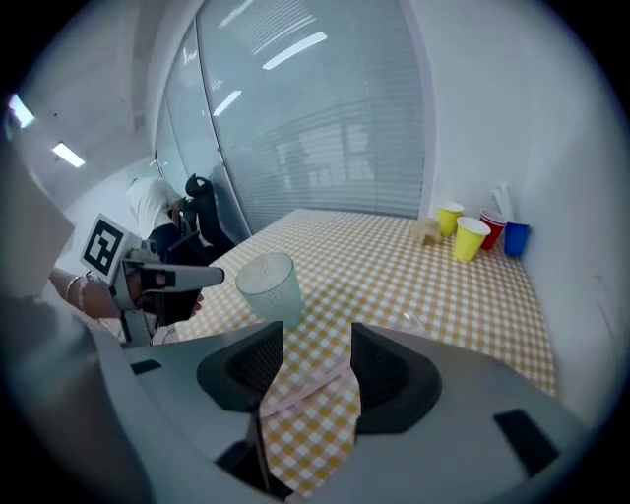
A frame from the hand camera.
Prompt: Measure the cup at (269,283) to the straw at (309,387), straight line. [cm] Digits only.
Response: 15.1

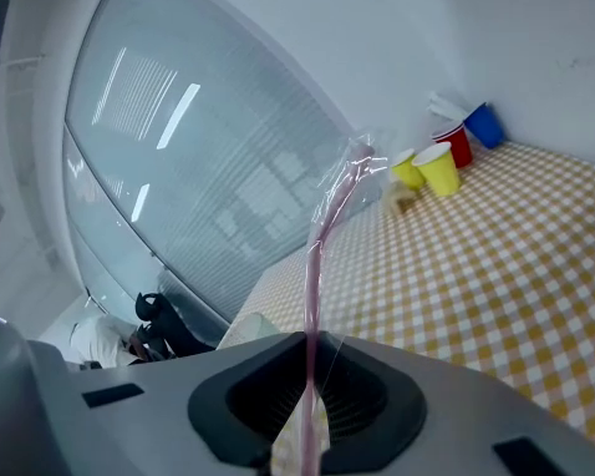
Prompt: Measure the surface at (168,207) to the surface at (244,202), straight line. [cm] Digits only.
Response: 39.3

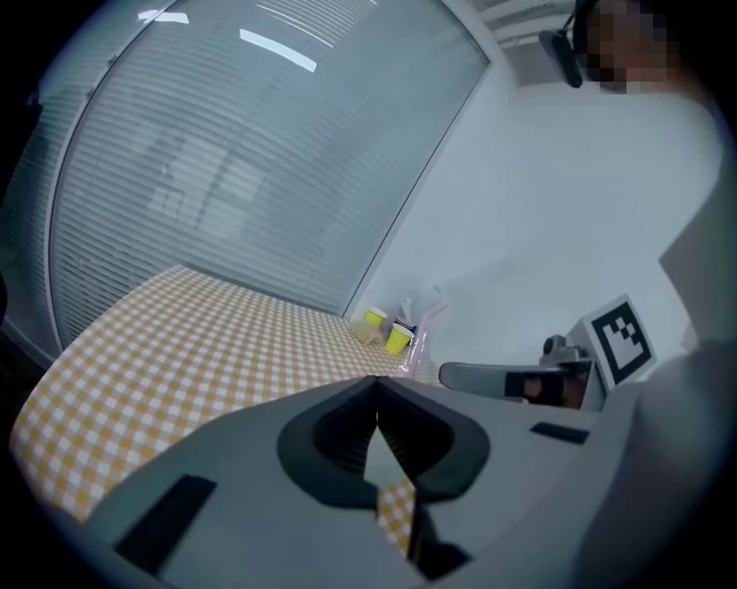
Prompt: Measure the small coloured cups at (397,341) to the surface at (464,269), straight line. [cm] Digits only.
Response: 36.7

